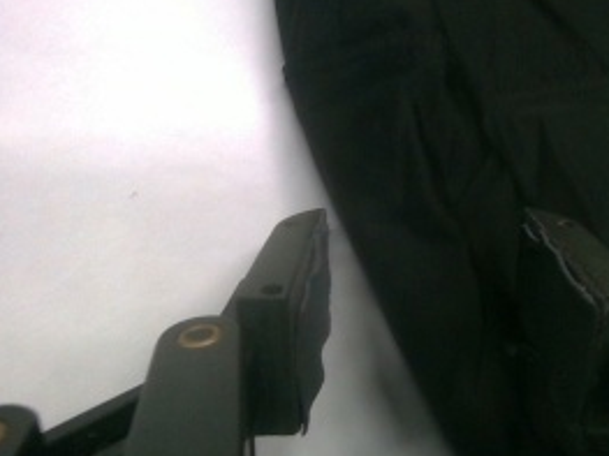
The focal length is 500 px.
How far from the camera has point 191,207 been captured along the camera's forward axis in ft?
0.36

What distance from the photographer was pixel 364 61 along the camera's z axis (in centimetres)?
10.7

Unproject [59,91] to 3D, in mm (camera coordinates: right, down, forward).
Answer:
(-49, -28, 109)

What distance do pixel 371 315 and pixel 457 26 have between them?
0.252 feet

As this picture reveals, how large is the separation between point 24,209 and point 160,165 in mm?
26

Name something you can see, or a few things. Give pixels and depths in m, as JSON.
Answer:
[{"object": "cloth", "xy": [605, 82], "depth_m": 0.147}]

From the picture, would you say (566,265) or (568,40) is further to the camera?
(568,40)

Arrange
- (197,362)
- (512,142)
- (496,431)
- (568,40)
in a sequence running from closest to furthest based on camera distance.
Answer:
(197,362), (496,431), (512,142), (568,40)

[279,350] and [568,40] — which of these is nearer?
[279,350]

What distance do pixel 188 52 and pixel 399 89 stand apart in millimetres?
49

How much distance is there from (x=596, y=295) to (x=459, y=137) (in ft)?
0.19

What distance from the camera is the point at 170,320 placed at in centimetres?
10.3

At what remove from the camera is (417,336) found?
9.4 centimetres

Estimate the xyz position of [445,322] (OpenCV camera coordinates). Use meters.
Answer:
(0.027, 0.018, 0.094)

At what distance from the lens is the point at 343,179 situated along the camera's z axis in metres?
0.10

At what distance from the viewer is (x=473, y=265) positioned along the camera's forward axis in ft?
0.33

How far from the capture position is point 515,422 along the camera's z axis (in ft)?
0.30

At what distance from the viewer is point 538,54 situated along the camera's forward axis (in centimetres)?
13.6
